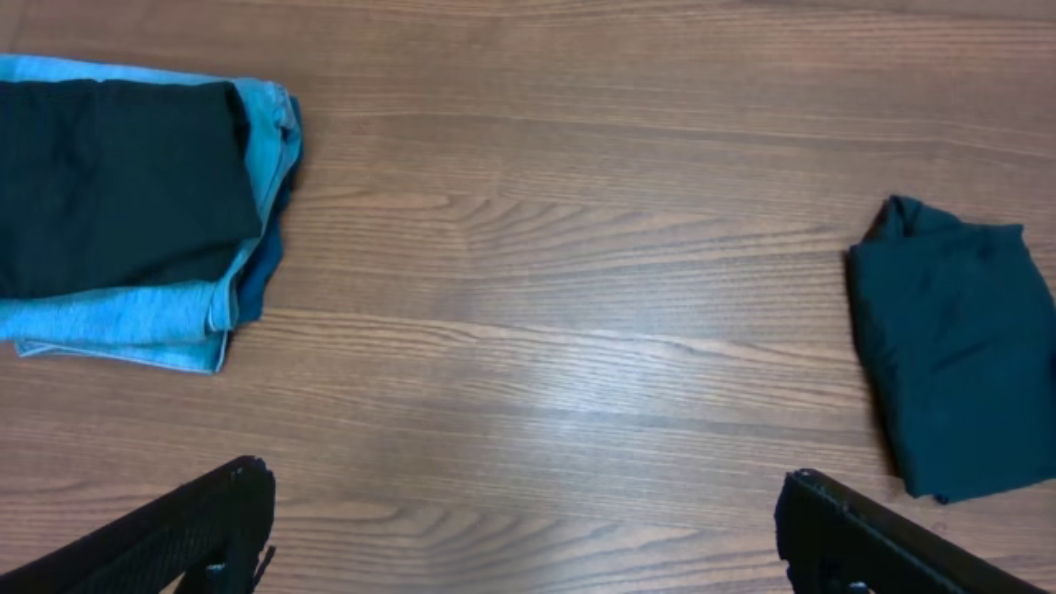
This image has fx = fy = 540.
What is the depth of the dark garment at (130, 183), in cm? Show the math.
True span ~ 15.2 cm
Edge pixels: (130, 83), (130, 284)
Span in pixels = 284 - 83 = 201 px
Depth = focal length * true span / span in pixels = 540 * 15.2 / 201 = 40.8 cm
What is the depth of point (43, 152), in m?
0.390
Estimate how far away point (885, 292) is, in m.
0.471
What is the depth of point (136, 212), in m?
0.395
